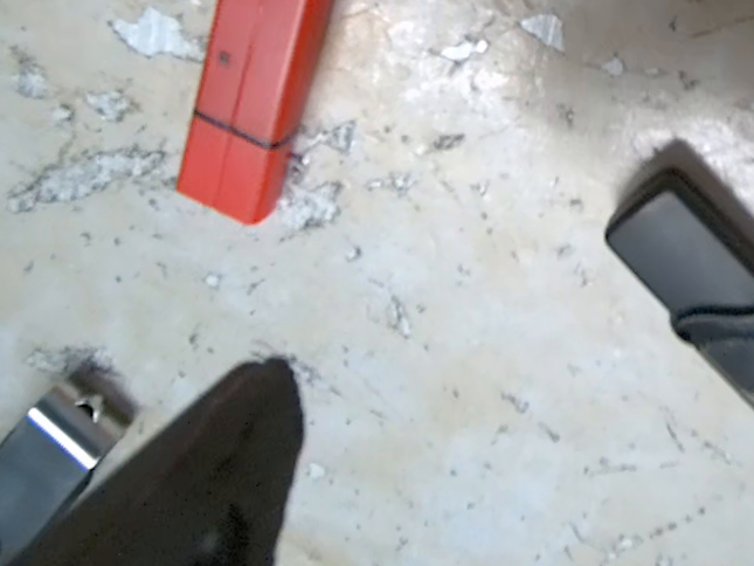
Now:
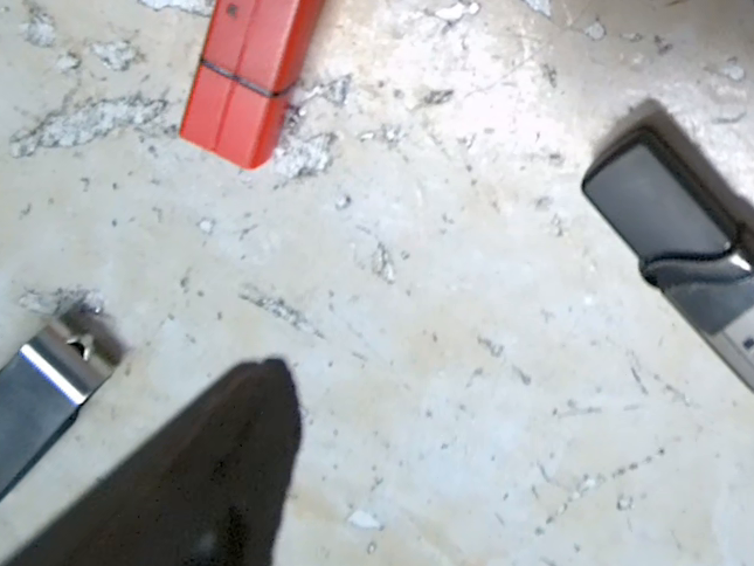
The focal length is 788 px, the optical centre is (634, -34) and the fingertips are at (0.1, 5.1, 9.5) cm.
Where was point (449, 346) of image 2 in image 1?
[471, 403]
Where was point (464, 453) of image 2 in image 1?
[492, 512]
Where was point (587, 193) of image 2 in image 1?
[611, 243]
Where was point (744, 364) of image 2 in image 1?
out of view
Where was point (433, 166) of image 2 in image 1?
[446, 215]
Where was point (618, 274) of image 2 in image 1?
[648, 327]
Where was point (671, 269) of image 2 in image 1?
[705, 325]
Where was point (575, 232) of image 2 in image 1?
[600, 282]
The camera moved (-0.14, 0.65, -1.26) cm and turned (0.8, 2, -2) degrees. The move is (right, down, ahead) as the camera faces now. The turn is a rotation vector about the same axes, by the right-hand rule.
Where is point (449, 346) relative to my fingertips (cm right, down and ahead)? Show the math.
Match in image 1: (471, 403)
Lens distortion: small
With the camera's turn undone = (471, 403) rotated by (-0.8, -2, 2) degrees = (425, 415)
Shift in y = 415 - 346 = 69 px
Pixels from centre = 415 - (-34) = 449 px
Depth = (focal length · move down - pixels from centre · move ahead) / shift = (788 · 0.65 - 449 · (-1.26)) / 69 = (512.2 - (-565.74)) / 69 = 1077.94 / 69 = 15.6 cm
Right of the camera ≈ -3.7 cm
Down from the camera ≈ 7.1 cm
From the fingertips = (right, down, depth) - fingertips = (-3.7, 7.1, 15.6) - (0.1, 5.1, 9.5) = (-3.8, 2.0, 6.1) cm
Between the fingers? no
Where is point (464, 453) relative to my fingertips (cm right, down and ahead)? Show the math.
Match in image 1: (492, 512)
Lens distortion: small
With the camera's turn undone = (492, 512) rotated by (-0.8, -2, 2) degrees = (442, 527)
Shift in y = 527 - 453 = 74 px
Pixels from centre = 527 - (-34) = 561 px
Depth = (focal length · move down - pixels from centre · move ahead) / shift = (788 · 0.65 - 561 · (-1.26)) / 74 = (512.2 - (-706.86)) / 74 = 1219.06 / 74 = 16.5 cm
Right of the camera ≈ -3.6 cm
Down from the camera ≈ 9.5 cm
From the fingertips = (right, down, depth) - fingertips = (-3.6, 9.5, 16.5) - (0.1, 5.1, 9.5) = (-3.7, 4.4, 7.0) cm
Between the fingers? no
